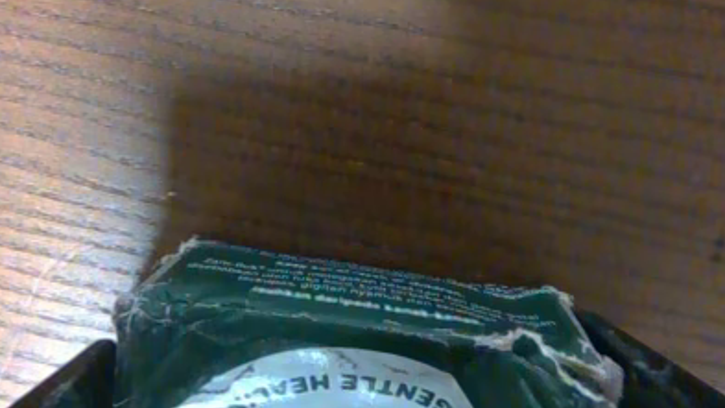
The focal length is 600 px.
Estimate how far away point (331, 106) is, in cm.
9.6
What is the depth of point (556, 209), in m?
0.096
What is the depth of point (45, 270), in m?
0.103
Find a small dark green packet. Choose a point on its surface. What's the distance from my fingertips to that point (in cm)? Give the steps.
Where the fingertips would meet: at (327, 381), depth ≈ 9.5 cm
Small dark green packet: at (327, 377), depth ≈ 7.6 cm
Forward = object depth - fingertip depth = 7.6 - 9.5 = -1.9 cm
Right of the fingertips ≈ 0.0 cm
Down from the fingertips ≈ -0.7 cm
Distance = sqrt(forward^2 + right^2 + down^2) = sqrt((-1.9)^2 + 0.0^2 + (-0.7)^2) = 2.0 cm
